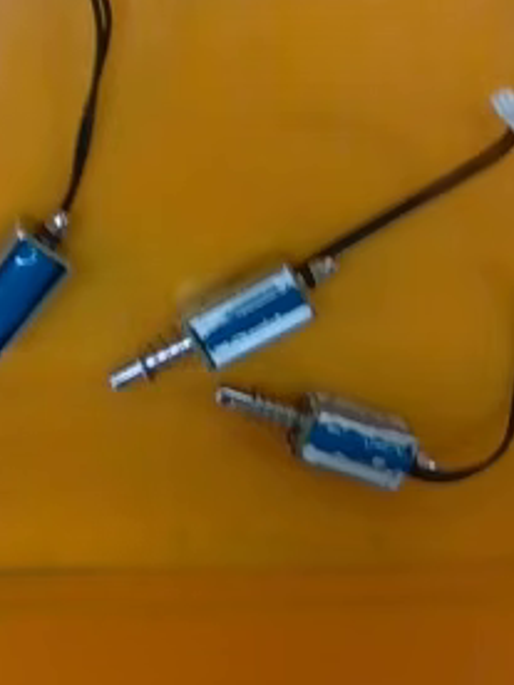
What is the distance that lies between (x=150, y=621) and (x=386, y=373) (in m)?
0.087

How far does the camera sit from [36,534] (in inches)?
10.07

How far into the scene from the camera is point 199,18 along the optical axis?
0.223 meters

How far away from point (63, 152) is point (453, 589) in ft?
0.510

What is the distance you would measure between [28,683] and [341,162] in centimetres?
14.2

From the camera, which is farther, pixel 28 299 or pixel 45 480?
pixel 45 480

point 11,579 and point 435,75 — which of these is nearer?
point 435,75

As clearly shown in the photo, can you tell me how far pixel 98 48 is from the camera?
0.221m

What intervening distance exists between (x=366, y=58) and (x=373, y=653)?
14.4 centimetres

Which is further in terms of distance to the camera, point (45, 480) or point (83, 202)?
point (45, 480)

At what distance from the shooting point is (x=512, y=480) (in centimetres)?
27.4

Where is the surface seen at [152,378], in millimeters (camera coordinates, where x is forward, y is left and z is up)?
(246, 27, -9)

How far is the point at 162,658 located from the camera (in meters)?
0.235

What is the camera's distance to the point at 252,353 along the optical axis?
0.250 metres

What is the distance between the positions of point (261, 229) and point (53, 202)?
51 mm

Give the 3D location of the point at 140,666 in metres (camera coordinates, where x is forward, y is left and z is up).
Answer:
(0.231, 0.028, -0.076)

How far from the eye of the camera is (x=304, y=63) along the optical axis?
0.755 feet

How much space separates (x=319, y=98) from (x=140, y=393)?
0.281 ft

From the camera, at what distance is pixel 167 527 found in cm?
26.1

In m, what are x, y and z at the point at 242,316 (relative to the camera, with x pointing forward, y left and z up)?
(0.233, 0.004, 0.006)

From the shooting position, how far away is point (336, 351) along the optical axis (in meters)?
0.254
